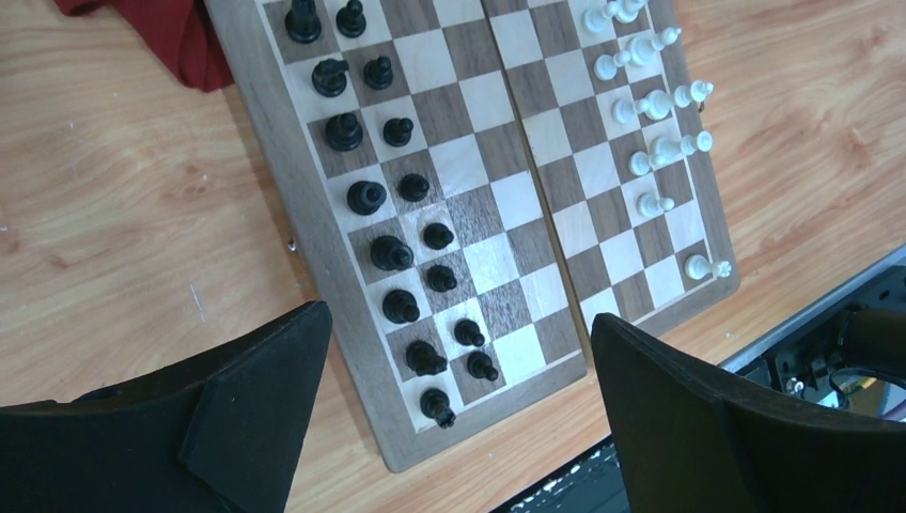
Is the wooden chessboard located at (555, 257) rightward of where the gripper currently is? Yes
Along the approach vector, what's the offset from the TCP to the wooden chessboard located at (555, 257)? 4.4 in
